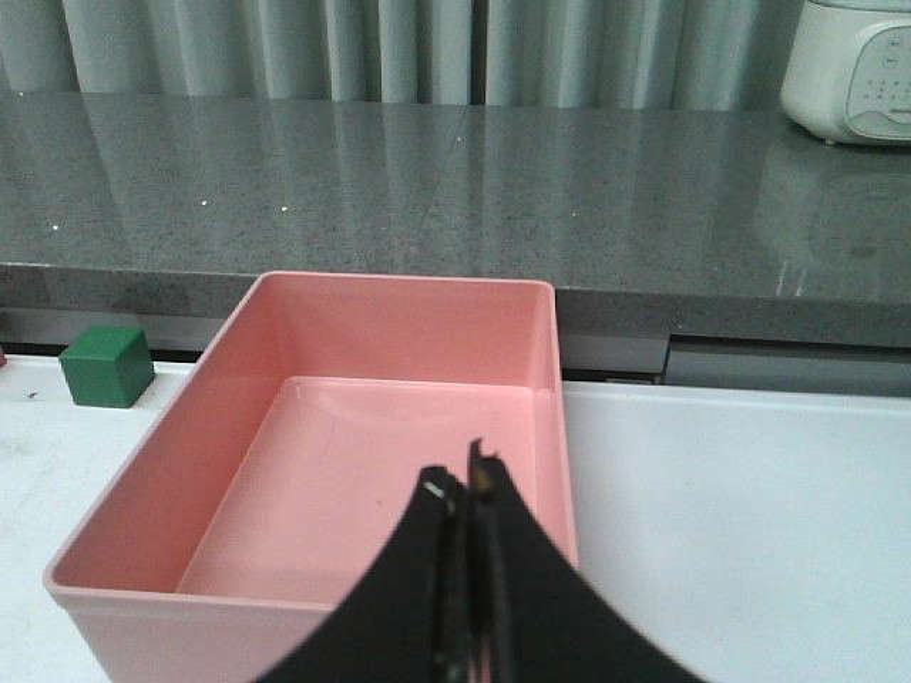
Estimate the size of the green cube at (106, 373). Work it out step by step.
Actual size ≈ 6.9 cm
Opposite edges: (106, 326), (106, 407)
Size in pixels = 407 - 326 = 81 px
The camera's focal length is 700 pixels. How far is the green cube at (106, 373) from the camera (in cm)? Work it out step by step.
Distance from the camera = focal length · actual size / size in pixels = 700 · 6.9 / 81 = 59.6 cm
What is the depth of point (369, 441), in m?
0.55
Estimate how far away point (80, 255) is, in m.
0.63
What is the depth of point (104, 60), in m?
1.16
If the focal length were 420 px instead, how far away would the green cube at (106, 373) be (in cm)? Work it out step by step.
Distance from the camera = focal length · actual size / size in pixels = 420 · 6.9 / 81 = 35.8 cm
